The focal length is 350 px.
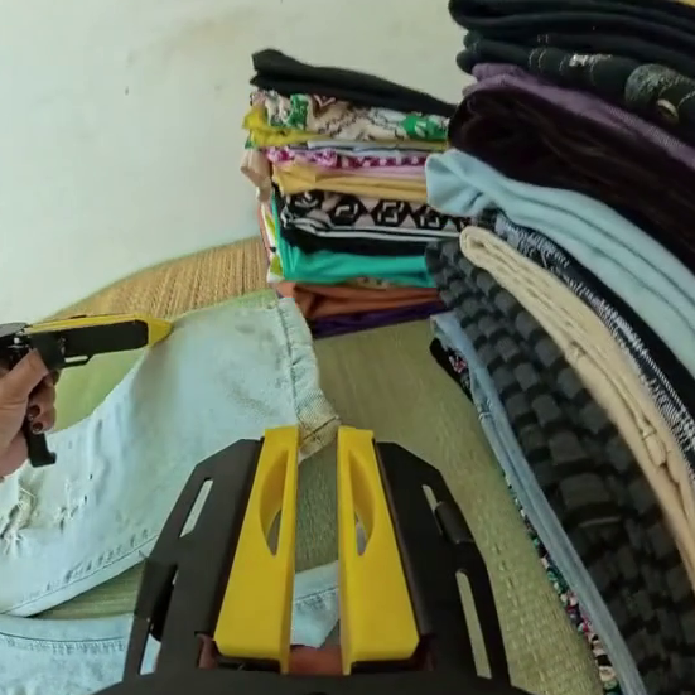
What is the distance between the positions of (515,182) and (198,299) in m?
0.577

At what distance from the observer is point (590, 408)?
0.188 meters

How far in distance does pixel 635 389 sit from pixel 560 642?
19.7 centimetres

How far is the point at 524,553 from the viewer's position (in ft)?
0.800

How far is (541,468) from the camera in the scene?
0.661 ft

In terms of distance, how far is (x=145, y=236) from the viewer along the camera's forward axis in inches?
30.22

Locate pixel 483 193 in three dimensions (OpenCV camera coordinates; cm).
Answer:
(10.6, -12.4, 26.3)

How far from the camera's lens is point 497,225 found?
284 millimetres

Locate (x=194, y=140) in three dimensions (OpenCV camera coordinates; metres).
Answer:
(-0.314, -0.469, 0.685)

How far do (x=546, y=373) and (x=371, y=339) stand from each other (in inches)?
11.09

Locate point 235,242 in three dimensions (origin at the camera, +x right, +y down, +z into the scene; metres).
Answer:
(-0.265, -0.262, 0.836)

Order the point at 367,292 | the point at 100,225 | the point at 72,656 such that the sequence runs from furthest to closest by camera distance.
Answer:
the point at 100,225
the point at 367,292
the point at 72,656

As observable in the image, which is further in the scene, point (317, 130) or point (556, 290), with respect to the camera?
point (317, 130)

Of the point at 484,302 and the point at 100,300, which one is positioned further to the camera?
the point at 100,300

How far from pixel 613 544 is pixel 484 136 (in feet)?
0.908

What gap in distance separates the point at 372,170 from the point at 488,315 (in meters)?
0.219

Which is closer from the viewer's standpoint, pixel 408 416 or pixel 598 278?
pixel 598 278

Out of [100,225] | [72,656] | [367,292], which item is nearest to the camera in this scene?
[72,656]

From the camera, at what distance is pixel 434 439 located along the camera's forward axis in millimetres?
349

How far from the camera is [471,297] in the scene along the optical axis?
308 mm

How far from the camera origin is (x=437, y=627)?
5.2 centimetres

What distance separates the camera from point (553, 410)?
0.671 ft

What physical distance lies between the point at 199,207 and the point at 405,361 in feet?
2.072
